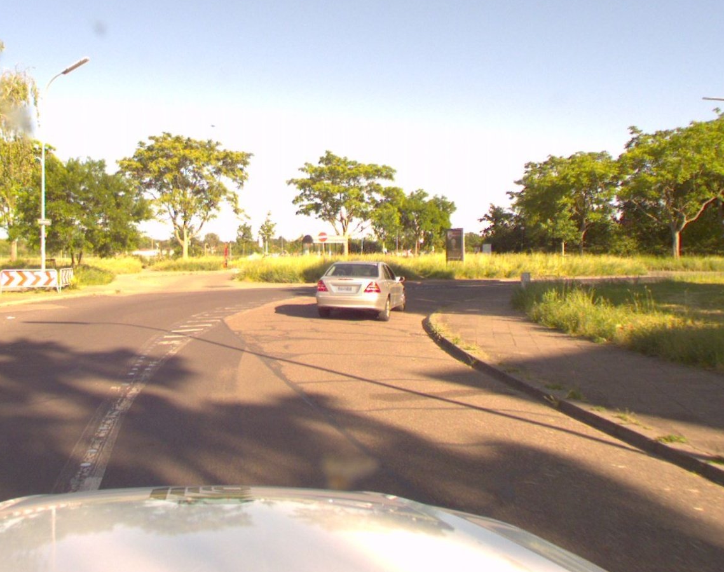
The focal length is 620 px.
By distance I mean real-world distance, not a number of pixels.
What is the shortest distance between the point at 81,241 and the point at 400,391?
80.7ft

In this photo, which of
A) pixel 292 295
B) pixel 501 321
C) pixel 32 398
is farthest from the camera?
pixel 292 295

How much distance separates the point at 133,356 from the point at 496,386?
494 cm

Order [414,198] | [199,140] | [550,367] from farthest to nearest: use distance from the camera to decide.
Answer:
1. [414,198]
2. [199,140]
3. [550,367]

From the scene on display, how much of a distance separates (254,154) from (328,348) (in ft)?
142

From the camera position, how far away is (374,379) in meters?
7.92

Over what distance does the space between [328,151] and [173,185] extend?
18.9 metres

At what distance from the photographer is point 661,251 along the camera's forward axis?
6623 centimetres

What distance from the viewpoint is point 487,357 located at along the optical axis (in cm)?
992

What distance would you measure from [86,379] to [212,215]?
46.9 metres

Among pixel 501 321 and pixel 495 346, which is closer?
pixel 495 346

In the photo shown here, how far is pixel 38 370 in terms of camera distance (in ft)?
24.2

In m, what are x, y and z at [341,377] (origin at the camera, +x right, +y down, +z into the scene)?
(-0.34, 1.12, 8.02)

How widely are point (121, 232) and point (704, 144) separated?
46352mm

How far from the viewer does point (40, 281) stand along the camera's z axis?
21.6 m

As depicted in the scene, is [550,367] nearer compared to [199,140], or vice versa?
[550,367]

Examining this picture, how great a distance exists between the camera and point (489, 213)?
82.7m

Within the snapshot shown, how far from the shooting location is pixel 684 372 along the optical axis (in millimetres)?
8820

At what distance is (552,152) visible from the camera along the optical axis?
7172 cm

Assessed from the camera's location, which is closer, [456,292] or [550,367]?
[550,367]

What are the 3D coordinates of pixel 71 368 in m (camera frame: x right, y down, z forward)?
(-3.84, 1.12, 7.56)

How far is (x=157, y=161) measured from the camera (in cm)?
4888

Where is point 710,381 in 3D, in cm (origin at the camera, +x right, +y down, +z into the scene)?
(368, 102, 830)
